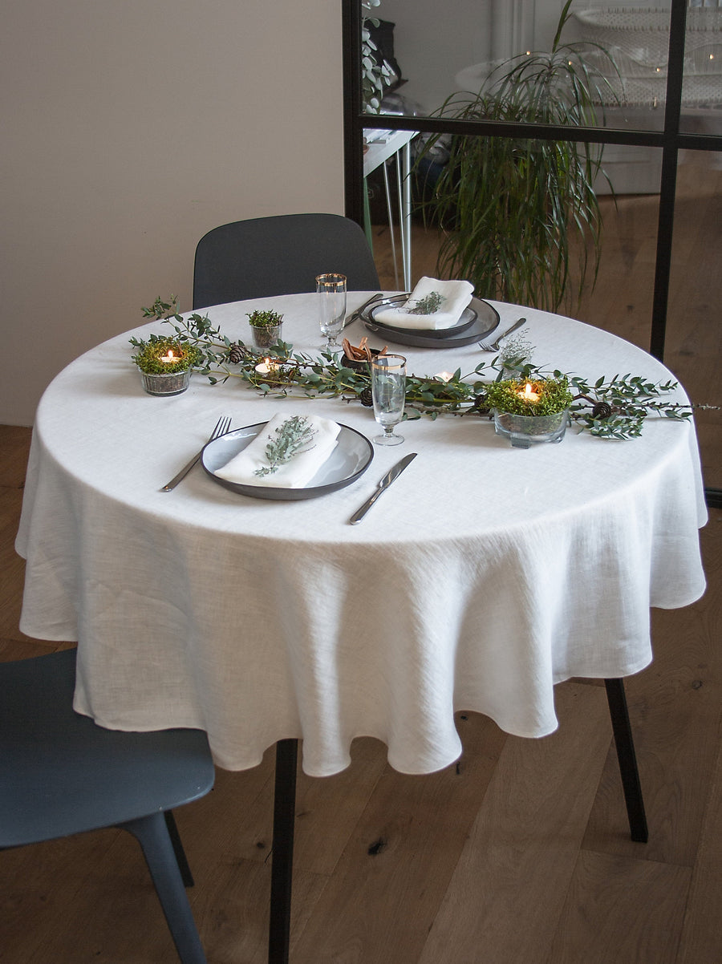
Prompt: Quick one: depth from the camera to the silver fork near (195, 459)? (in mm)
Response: about 2434 millimeters

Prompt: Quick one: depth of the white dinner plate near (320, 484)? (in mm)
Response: about 2348 millimeters

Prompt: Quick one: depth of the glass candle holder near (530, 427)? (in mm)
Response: about 2447 millimeters

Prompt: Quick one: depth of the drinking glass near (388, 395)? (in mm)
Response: about 2456 millimeters

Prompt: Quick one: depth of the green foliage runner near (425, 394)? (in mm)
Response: about 2588 millimeters

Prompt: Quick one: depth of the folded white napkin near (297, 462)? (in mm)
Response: about 2371 millimeters

